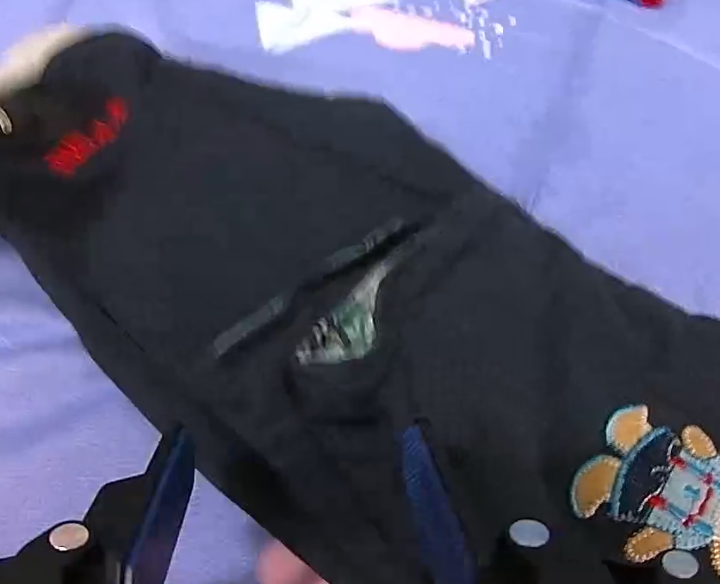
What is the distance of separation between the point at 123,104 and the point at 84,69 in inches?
1.88

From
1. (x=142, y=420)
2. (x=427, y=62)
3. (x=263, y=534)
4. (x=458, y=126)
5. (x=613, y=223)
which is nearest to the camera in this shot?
(x=263, y=534)

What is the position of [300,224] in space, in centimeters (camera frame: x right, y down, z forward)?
(-2.3, -2.7, 20.5)

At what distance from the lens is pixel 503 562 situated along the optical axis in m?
0.073

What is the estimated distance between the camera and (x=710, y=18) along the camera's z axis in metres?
0.347

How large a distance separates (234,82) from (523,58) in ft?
0.620

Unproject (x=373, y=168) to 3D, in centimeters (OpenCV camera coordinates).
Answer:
(0.6, -5.3, 22.3)

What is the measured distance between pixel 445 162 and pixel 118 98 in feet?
0.569

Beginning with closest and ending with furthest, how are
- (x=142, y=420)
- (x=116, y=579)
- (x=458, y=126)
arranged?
1. (x=116, y=579)
2. (x=142, y=420)
3. (x=458, y=126)

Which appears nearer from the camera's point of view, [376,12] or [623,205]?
[623,205]

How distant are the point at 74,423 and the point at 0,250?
0.109 metres

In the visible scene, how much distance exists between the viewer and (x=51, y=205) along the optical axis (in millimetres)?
217

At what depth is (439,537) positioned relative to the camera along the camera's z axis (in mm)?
82

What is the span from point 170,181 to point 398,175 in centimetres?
10.0

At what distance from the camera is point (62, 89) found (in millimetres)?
255

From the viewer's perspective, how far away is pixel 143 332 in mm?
178

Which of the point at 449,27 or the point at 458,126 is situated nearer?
the point at 458,126

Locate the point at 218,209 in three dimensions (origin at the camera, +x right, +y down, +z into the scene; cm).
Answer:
(-5.8, -3.4, 21.1)

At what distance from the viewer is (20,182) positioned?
0.222 meters

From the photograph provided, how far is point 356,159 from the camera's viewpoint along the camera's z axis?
22.6cm

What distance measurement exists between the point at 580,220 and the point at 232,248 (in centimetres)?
16.2

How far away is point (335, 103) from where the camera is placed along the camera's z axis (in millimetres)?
253

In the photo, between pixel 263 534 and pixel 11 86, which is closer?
pixel 263 534
